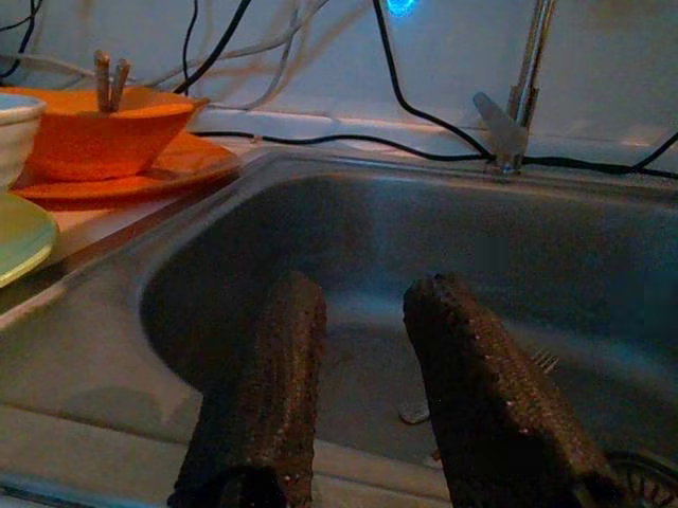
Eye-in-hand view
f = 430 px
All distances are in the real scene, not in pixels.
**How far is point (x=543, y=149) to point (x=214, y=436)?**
503 mm

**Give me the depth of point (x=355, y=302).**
441 mm

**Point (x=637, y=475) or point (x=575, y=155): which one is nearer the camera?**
Point (x=637, y=475)

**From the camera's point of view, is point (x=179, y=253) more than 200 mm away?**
Yes

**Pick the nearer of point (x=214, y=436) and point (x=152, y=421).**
Point (x=214, y=436)

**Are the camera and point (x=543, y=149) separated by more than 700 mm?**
No

